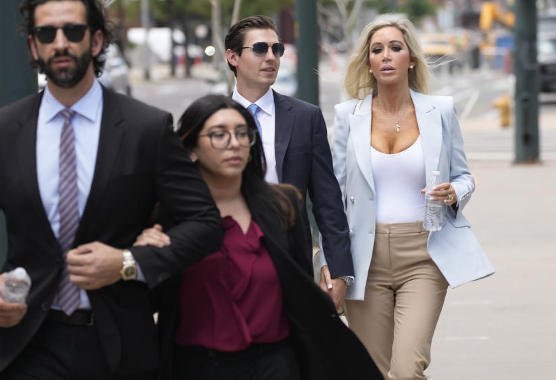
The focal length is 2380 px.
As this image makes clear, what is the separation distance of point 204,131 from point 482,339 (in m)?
8.18

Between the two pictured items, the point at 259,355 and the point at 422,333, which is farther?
the point at 422,333

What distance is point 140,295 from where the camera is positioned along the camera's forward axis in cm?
644

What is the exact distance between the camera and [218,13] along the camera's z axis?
67.3 ft

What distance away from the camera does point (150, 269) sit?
20.5 ft

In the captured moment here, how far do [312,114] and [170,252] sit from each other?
9.96ft

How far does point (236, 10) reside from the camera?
60.9 feet

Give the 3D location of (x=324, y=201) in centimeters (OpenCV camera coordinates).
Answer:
(18, 5, 917)

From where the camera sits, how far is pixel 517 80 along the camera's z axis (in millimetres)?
37210

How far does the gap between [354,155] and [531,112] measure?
26990 mm

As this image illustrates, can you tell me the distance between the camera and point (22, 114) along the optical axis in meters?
6.50

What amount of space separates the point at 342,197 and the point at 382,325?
0.65 meters

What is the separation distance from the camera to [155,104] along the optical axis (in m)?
73.7

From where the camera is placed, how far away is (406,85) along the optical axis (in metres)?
10.0

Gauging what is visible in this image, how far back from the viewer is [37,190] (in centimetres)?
626

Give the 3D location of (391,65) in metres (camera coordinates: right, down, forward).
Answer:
(0.47, -0.51, 9.81)

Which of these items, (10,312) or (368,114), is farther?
(368,114)

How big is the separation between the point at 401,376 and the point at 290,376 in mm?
2219

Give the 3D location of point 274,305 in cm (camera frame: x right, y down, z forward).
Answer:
(-1, 33, 683)

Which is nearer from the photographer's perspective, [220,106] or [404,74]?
[220,106]

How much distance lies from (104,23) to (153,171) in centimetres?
45
